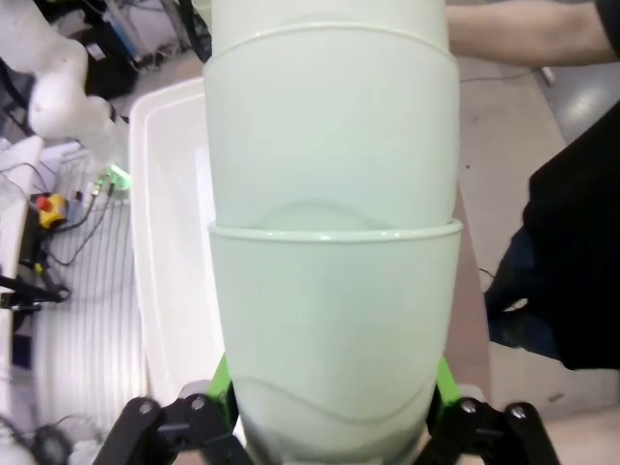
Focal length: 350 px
Tell me the distance between the camera and the spot at (543, 128).
a: 159 centimetres b: 305 centimetres
a
Tell me the distance between the camera and the spot at (295, 216).
a: 13 centimetres b: 7 centimetres
b
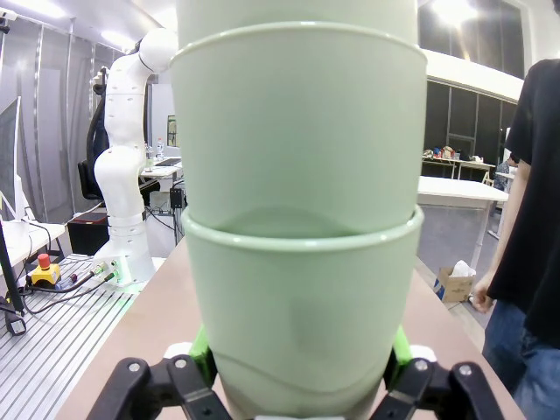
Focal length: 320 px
Tell me the distance between the camera and the spot at (417, 74).
a: 2 centimetres b: 11 centimetres c: 4 centimetres d: 7 centimetres
d
Tell me the distance between the camera and the spot at (24, 327).
a: 35 centimetres b: 91 centimetres c: 56 centimetres d: 146 centimetres
c
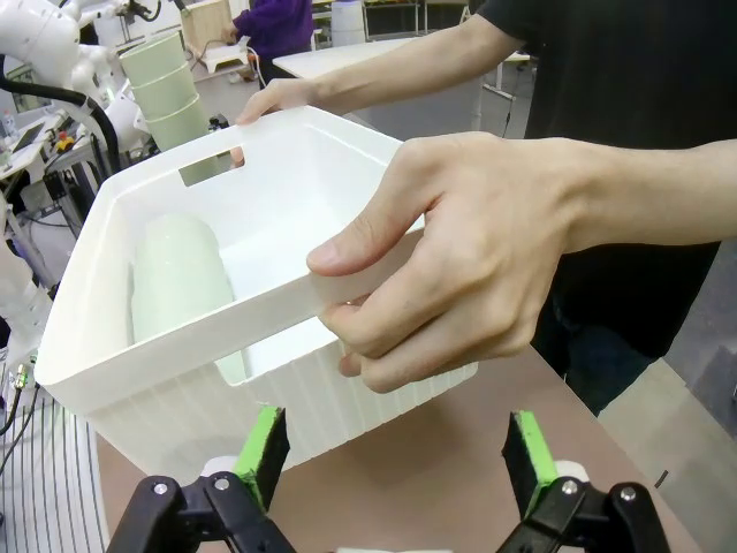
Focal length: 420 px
Tell me the distance between the camera and the spot at (35, 298).
a: 62 centimetres b: 33 centimetres
a
Tell me the distance between the camera and the spot at (55, 255).
a: 133 centimetres b: 195 centimetres c: 91 centimetres
b
